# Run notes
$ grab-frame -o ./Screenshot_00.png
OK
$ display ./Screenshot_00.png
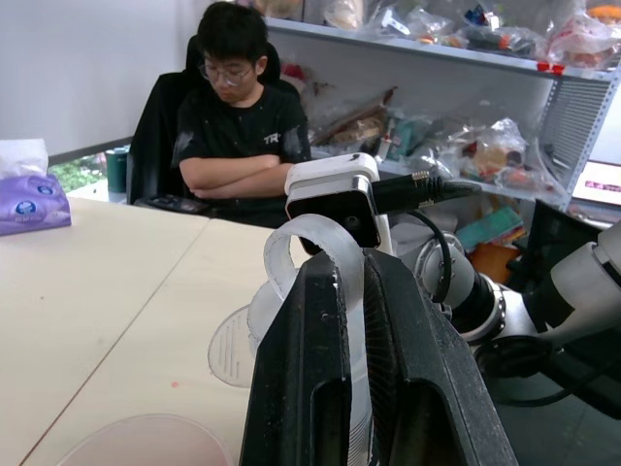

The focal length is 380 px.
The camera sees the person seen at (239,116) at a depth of 115.7 cm.
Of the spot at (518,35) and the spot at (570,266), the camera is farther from the spot at (518,35).
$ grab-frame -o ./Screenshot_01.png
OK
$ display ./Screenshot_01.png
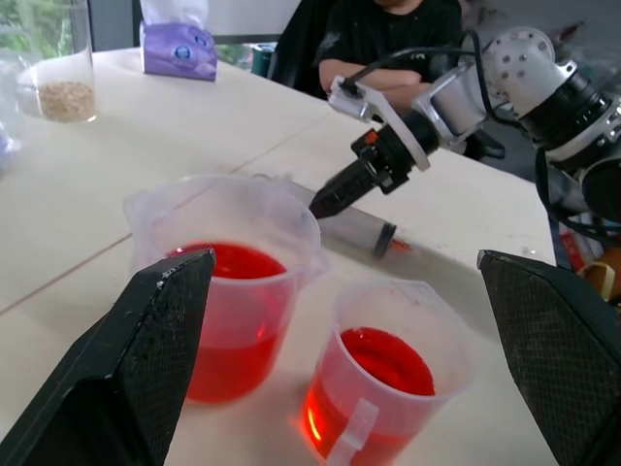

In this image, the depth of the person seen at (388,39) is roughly 106.9 cm.
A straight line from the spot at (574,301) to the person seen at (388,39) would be 116.3 cm long.
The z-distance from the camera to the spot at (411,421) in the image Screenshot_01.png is 18.2 cm.
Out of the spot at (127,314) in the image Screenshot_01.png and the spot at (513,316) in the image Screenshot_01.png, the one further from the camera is the spot at (513,316) in the image Screenshot_01.png.
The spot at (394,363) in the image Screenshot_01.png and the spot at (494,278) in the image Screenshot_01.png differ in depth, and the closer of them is the spot at (494,278) in the image Screenshot_01.png.
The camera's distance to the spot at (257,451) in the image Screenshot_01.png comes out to 20.4 cm.
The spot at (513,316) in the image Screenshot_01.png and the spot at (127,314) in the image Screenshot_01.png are 7.9 cm apart.
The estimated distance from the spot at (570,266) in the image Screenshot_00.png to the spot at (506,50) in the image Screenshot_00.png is 122.0 cm.
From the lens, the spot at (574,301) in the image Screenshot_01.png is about 6.6 cm away.
